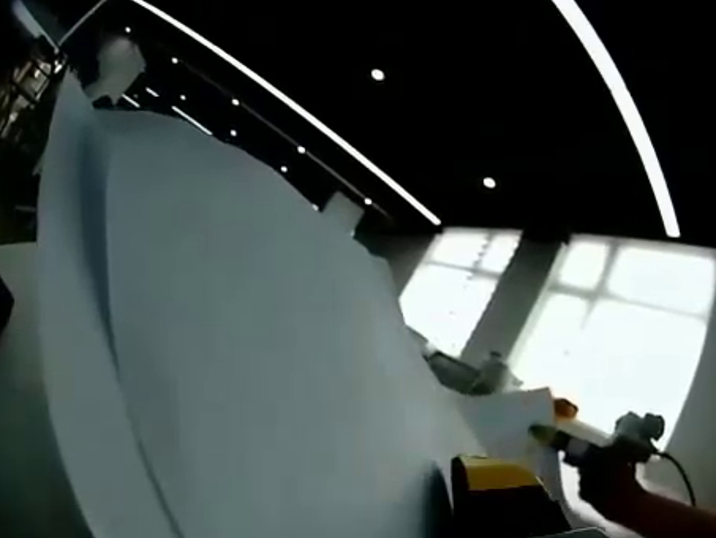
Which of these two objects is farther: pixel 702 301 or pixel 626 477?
pixel 702 301

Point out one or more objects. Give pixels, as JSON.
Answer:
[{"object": "curved paper", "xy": [245, 394]}]

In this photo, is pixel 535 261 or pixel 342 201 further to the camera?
pixel 342 201

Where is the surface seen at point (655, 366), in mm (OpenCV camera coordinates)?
(2080, 666, 1592)

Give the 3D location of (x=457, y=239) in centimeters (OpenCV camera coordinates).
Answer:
(144.6, -44.2, 472.8)

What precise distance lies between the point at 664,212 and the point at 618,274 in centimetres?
88.4

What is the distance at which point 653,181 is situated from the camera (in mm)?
1466

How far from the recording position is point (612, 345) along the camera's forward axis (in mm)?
2014

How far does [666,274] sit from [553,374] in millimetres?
1330

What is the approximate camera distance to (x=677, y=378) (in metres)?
1.381

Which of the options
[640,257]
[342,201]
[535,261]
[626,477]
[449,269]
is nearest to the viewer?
[626,477]

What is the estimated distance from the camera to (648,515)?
20.9cm

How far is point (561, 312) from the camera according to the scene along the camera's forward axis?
2.631 meters

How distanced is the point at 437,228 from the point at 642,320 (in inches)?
147.90

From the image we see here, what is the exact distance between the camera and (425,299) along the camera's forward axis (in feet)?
14.804

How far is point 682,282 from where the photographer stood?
66.32 inches

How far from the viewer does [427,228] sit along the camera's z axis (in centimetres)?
564.1

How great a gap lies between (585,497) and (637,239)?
9.944 feet
